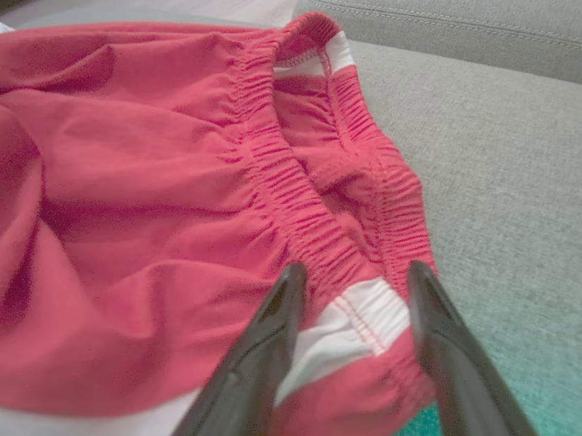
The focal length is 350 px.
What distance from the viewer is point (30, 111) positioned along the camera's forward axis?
17.7 cm

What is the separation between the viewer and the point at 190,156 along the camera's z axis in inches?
6.13

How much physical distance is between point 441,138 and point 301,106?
0.071 metres

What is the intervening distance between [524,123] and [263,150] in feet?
0.448

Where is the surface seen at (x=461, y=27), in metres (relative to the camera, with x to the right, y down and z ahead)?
(0.179, -0.203, 0.359)

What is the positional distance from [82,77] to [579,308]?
0.242 meters

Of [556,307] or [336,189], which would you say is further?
[336,189]

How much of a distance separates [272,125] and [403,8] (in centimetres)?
33.9

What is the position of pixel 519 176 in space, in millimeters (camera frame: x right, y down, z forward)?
(100, -19, 142)

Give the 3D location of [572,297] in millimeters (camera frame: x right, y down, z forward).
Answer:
(93, 26, 100)

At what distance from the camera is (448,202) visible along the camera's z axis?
13.8cm

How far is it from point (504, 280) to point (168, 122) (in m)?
0.152

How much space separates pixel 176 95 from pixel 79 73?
4.9 cm

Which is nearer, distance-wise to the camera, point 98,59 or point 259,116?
point 259,116

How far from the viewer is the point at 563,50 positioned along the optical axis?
12.18 inches

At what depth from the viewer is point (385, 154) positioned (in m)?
0.144

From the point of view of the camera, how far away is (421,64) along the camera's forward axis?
0.232 m

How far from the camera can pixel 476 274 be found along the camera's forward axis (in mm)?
113

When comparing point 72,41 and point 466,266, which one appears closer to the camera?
point 466,266

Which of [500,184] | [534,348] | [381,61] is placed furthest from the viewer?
[381,61]

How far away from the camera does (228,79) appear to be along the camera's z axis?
181 mm

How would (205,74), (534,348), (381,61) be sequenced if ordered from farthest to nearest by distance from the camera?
1. (381,61)
2. (205,74)
3. (534,348)

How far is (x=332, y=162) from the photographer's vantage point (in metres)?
0.143
